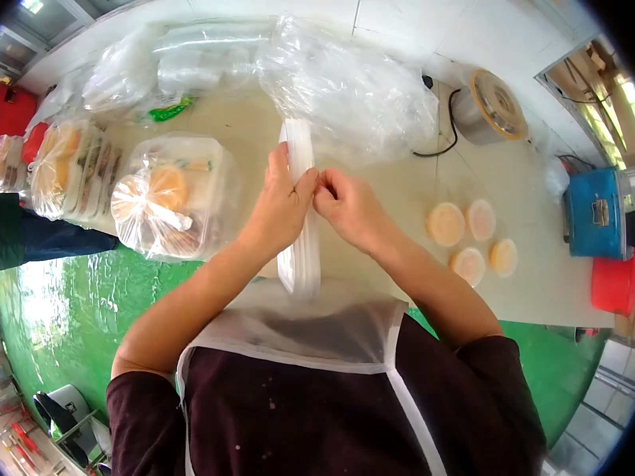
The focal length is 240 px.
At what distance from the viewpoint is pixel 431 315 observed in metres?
0.26

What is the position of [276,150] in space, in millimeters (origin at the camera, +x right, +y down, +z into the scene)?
(-44, -98, 257)

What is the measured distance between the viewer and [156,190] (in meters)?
0.35

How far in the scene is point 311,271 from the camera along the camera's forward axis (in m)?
0.27

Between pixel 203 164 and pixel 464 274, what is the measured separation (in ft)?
1.90

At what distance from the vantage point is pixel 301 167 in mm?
267

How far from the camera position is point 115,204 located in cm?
35.4

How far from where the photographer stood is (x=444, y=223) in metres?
0.47

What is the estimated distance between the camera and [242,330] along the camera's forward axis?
0.615ft

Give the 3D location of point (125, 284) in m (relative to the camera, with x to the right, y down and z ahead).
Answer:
(-1.328, 0.309, 1.284)

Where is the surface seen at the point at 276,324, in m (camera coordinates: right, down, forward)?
(-0.036, 0.077, 0.206)

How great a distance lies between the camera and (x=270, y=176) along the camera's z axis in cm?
24.5

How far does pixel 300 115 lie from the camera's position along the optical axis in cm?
37.2
